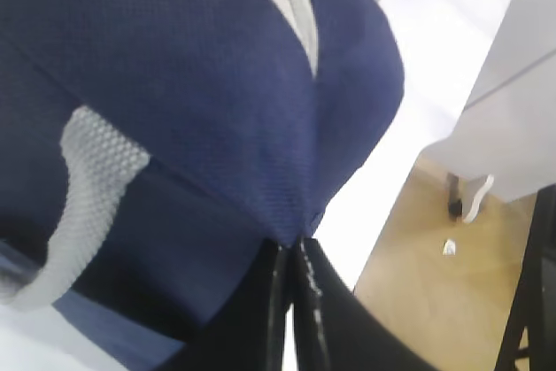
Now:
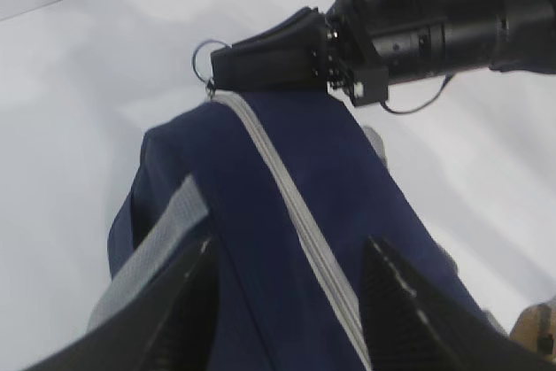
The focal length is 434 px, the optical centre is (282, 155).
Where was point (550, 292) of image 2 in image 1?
[447, 130]
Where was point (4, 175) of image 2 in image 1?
out of view
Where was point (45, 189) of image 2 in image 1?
out of view
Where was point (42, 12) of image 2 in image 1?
out of view
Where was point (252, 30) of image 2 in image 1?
out of view
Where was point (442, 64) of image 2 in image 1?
out of view
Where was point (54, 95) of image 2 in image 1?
out of view
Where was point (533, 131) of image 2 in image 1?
out of view
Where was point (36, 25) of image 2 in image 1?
out of view
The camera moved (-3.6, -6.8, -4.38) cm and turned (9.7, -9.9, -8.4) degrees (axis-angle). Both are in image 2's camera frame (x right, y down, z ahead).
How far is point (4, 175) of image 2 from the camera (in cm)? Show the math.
Same point in image 1: out of view, so can't triangulate
Depth by eye: about 37.6 cm
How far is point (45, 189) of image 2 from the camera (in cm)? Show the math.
Same point in image 1: out of view, so can't triangulate
Depth by eye: about 38.0 cm
